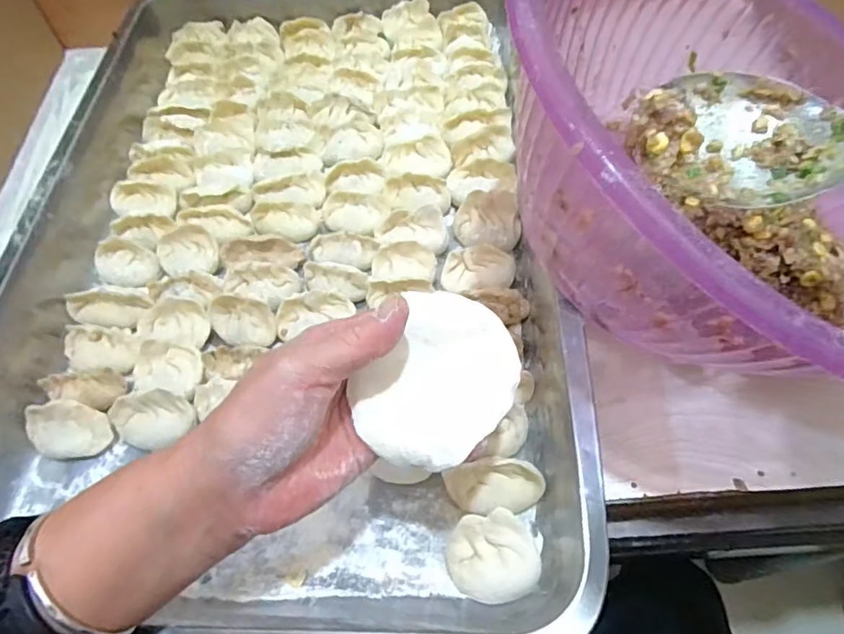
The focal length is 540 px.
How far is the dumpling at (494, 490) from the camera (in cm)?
31.8
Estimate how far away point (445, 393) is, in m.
0.251
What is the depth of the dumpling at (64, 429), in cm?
36.3
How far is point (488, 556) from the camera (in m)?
0.281
